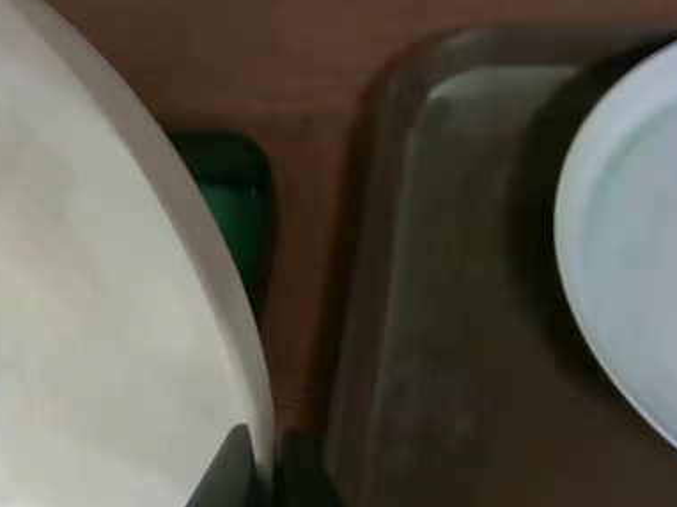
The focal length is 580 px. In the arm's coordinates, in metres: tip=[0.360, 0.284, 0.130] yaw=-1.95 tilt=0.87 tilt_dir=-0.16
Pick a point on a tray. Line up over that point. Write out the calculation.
Tray: pixel (502, 467)
Spot straight below the gripper: (358, 481)
Gap right in the image ~ 0.052 m
Gap up in the image ~ 0.005 m
Image right, in the arm's axes = (cos(yaw), sin(yaw)) = (cos(-1.95), sin(-1.95)) = (-0.370, -0.929)
Image up, in the arm's axes = (-sin(yaw), cos(yaw)) = (0.929, -0.370)
Move = gap right * image right + gap up * image up = 0.052 * (-0.370, -0.929) + 0.005 * (0.929, -0.370) = (-0.015, -0.050) m
New position = tip + move = (0.360, 0.284) + (-0.015, -0.050) = (0.345, 0.234) m
Distance to move = sqrt((-0.015)**2 + (-0.050)**2) = 0.052 m
Lined up before moving (within 0.02 m)? 0.052 >= 0.02, so no
